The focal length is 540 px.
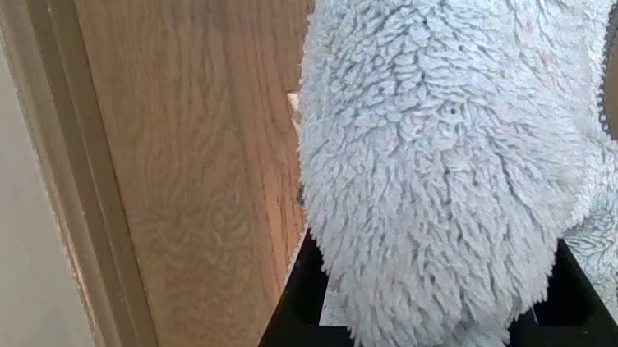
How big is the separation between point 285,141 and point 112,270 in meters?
0.20

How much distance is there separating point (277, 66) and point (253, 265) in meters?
0.20

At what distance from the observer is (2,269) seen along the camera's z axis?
16.00 inches

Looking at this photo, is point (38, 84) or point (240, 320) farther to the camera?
point (240, 320)

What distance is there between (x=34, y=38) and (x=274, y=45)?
175 mm

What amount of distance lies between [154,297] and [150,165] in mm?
150

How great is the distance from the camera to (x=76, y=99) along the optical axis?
18.45 inches

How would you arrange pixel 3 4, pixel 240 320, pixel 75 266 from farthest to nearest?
1. pixel 240 320
2. pixel 75 266
3. pixel 3 4

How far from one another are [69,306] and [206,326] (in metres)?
0.15

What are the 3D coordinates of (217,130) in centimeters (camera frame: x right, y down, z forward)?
(-8.1, -3.8, 49.7)

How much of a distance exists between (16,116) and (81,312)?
18.1cm

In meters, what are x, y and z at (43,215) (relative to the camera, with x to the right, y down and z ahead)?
(-0.207, 0.034, 0.450)

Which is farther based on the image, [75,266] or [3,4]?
[75,266]

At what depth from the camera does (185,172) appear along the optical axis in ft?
1.70

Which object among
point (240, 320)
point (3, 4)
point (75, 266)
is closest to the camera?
point (3, 4)

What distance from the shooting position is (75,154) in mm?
464

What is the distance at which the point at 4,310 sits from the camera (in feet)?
1.35

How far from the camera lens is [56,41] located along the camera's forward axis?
444mm

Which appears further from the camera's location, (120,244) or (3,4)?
(120,244)

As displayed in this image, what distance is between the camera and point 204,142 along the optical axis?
50.3cm

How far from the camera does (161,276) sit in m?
0.56

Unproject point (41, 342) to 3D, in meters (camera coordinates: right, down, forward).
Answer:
(-0.210, 0.134, 0.448)

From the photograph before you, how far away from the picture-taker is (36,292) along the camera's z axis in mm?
442
